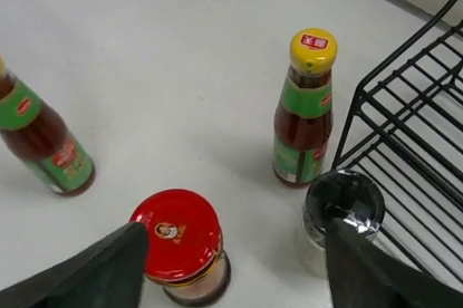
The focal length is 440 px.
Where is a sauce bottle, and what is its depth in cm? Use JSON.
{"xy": [37, 135], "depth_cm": 37.2}
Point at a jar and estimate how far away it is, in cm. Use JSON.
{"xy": [187, 261], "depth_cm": 29.2}
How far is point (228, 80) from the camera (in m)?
0.521
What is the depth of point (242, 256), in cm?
42.7
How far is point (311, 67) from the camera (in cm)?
30.1
